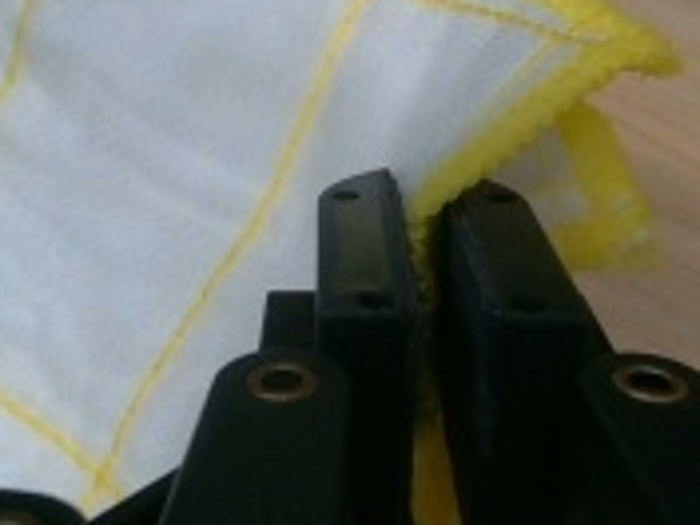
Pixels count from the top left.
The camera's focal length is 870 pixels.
(1) Could you estimate how far the surface at (523, 5) is from the camera?
a. 0.169 metres
b. 0.436 metres
c. 0.271 metres
d. 0.105 metres
Solution: d
(2) What's the range from the camera to the surface at (348, 141)?
a. 0.210 metres
b. 0.881 metres
c. 0.430 metres
d. 0.102 metres
Solution: d
(3) i need the depth for the surface at (121, 447)
a. 0.164 metres
b. 0.110 metres
Solution: b
(4) distance from camera to the surface at (662, 403)?
a. 0.022 metres
b. 0.047 metres
c. 0.032 metres
d. 0.069 metres
Solution: d
(5) does the surface at (487, 256) sit further than 0.1 metres away from the lens
a. No
b. Yes
Solution: a
(6) How far is the surface at (686, 515) from me, looking through this camera?
a. 0.089 metres
b. 0.058 metres
Solution: b
(7) Estimate, in the real 3D scene, the distance from the surface at (686, 515) to the surface at (467, 244).
a. 0.034 metres
b. 0.020 metres
c. 0.059 metres
d. 0.012 metres
Solution: a
(8) What is the direct line distance between the surface at (121, 447) and the surface at (487, 256)?
a. 0.020 metres
b. 0.094 metres
c. 0.033 metres
d. 0.056 metres
Solution: d
